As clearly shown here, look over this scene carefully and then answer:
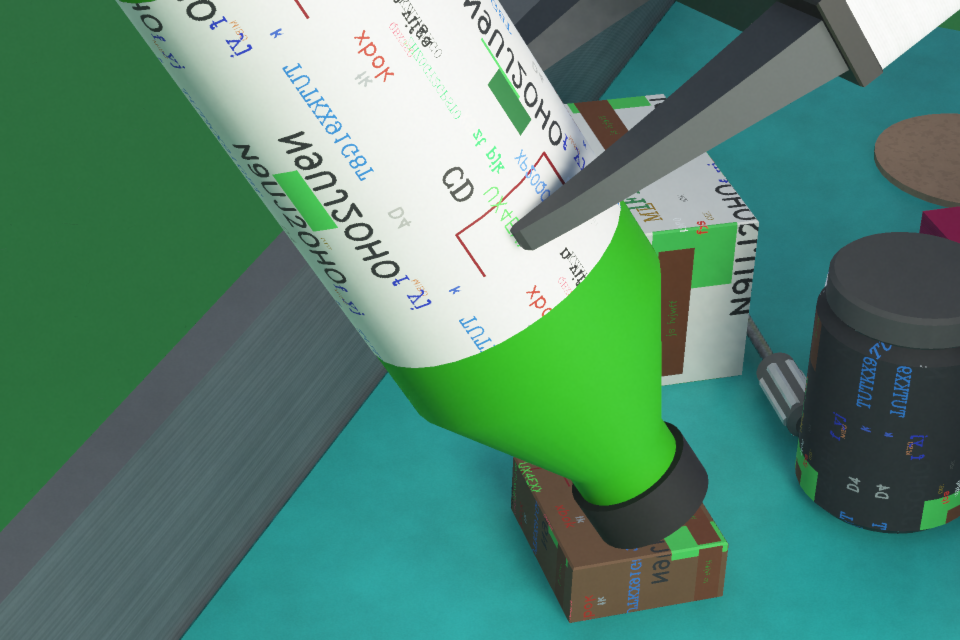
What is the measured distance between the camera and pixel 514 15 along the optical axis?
114.1cm

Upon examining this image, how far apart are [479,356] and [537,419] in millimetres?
22

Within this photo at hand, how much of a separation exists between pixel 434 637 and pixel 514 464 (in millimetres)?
92

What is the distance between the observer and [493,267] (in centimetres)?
47.2

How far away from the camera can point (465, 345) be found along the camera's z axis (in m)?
0.48

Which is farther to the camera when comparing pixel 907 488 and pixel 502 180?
pixel 907 488

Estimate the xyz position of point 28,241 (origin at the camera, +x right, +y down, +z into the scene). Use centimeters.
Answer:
(-49.7, -8.6, 249.5)

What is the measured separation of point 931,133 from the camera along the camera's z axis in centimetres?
126.4

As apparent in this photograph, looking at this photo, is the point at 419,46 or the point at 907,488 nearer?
the point at 419,46

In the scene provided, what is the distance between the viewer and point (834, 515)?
3.169ft

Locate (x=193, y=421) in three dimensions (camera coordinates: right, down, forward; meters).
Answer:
(-0.109, 0.039, 0.863)

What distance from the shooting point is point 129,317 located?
7.787 ft

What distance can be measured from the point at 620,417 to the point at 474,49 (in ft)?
0.31

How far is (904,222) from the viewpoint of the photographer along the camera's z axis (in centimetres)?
118.8

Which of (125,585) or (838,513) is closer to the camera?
(125,585)

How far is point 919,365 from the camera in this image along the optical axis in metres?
0.91

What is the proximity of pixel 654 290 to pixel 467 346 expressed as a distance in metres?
0.05
